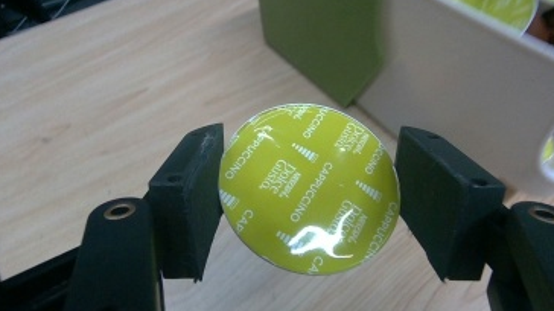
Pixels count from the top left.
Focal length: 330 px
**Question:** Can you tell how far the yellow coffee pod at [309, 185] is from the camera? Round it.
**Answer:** 8 centimetres

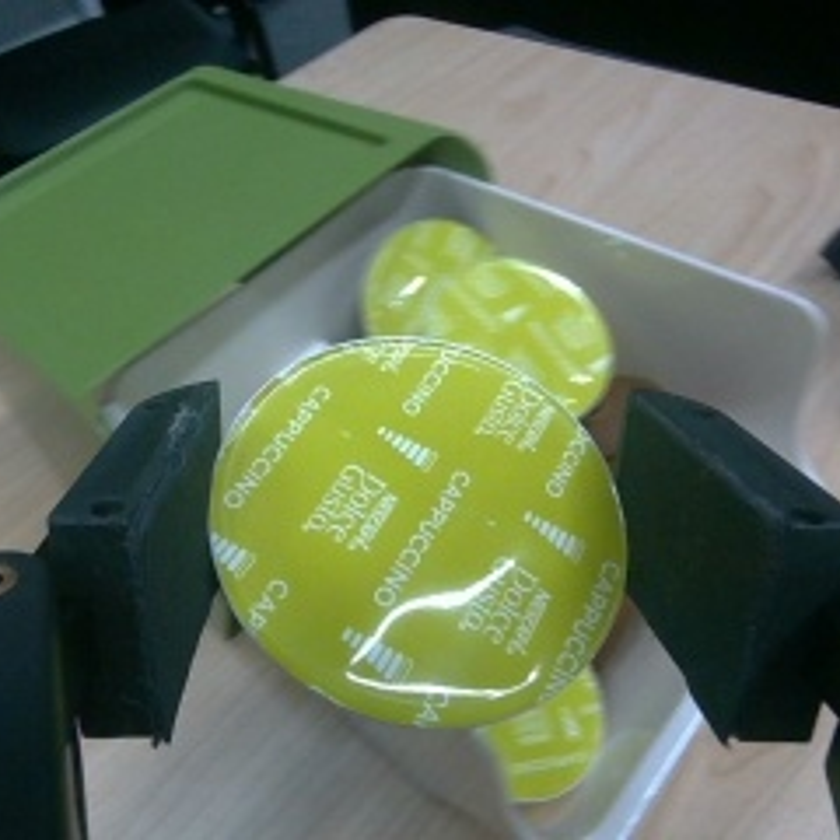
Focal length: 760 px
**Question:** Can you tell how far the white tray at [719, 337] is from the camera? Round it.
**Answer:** 21 centimetres

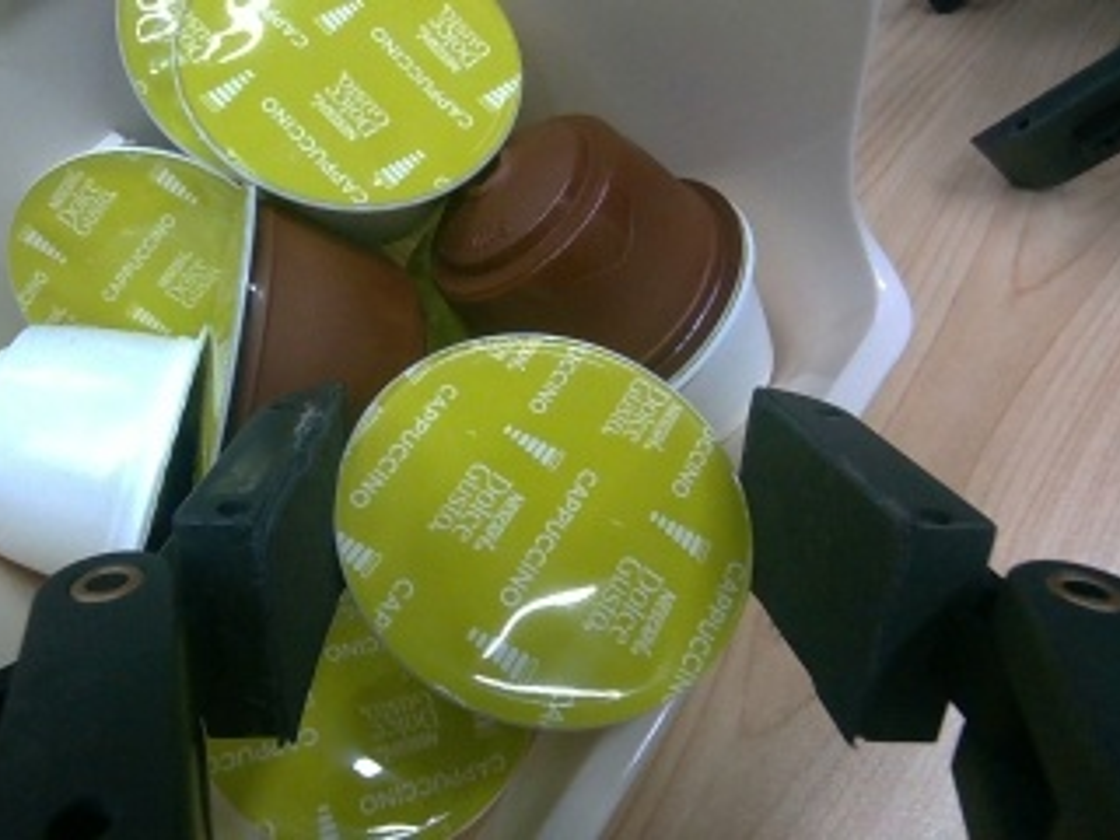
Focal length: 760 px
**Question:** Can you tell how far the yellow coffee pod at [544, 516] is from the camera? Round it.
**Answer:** 8 centimetres

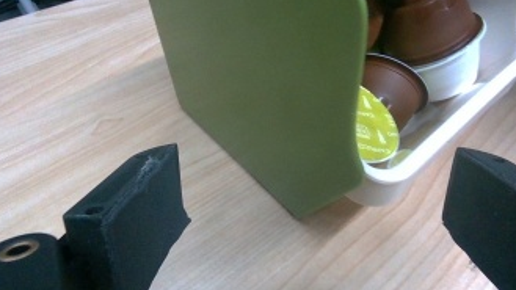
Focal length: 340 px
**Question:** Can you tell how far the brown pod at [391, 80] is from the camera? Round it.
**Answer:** 17 centimetres

